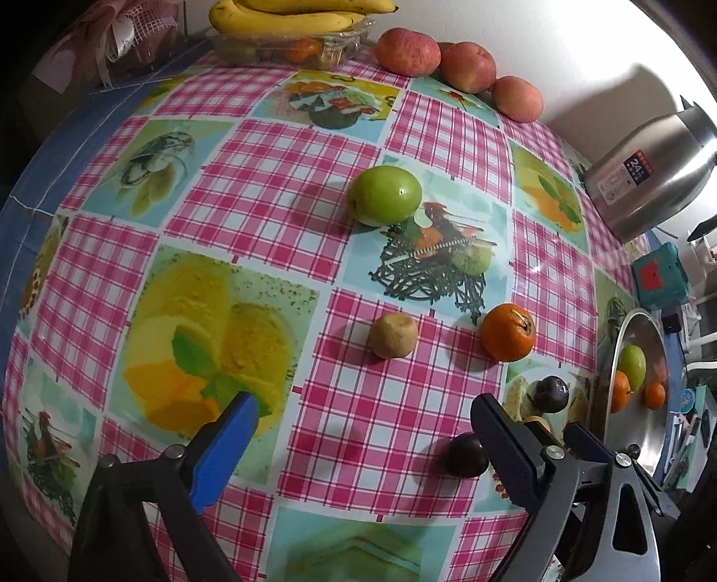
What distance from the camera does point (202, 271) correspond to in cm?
14.4

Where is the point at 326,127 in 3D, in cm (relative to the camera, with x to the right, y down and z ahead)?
(-3.1, -15.4, 18.6)

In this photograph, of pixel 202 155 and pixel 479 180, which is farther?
pixel 479 180

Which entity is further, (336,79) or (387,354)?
(336,79)

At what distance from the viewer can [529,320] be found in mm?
146

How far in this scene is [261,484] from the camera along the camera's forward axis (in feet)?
0.401

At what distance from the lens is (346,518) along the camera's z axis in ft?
0.412

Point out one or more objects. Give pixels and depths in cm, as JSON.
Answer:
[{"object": "green apple-like fruit", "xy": [386, 195], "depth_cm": 14.3}, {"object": "orange tangerine", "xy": [507, 332], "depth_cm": 14.3}, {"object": "small brown fruit", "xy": [393, 335], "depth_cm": 13.6}]

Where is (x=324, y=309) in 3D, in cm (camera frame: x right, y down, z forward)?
(-2.2, -0.3, 15.4)

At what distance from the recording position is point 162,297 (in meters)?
0.135

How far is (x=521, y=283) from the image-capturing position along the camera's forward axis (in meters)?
0.187

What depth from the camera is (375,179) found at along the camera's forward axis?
14.2 centimetres

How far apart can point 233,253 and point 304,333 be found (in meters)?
0.066

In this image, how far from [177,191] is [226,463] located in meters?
0.183

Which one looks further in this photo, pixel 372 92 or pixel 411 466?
pixel 372 92

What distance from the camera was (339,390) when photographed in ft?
0.476

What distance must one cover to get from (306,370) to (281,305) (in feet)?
0.129

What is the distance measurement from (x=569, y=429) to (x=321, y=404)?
0.586ft
